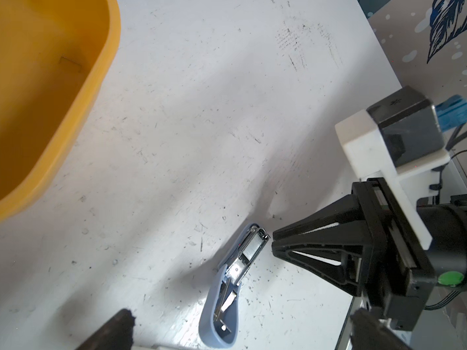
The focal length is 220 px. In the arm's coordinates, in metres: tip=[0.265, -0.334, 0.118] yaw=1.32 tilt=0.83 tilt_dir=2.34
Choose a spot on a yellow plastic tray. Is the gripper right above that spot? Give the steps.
Yellow plastic tray: at (20, 56)
Going straight down, the gripper lands at: (175, 284)
Error right in the picture ≈ -0.114 m
Error up in the picture ≈ 0.145 m
Picture right, in the arm's axes = (cos(yaw), sin(yaw)) = (cos(1.32), sin(1.32)) = (0.248, 0.969)
Picture up, in the arm's axes = (-sin(yaw), cos(yaw)) = (-0.969, 0.248)
Move = error right × picture right + error up × picture up = -0.114 × (0.248, 0.969) + 0.145 × (-0.969, 0.248) = (-0.169, -0.075) m
Target = tip + move = (0.265, -0.334) + (-0.169, -0.075) = (0.096, -0.409) m
Distance to move = √((-0.169)² + (-0.075)²) = 0.185 m
Lined up (within 0.02 m)? 0.185 ≥ 0.02, so no
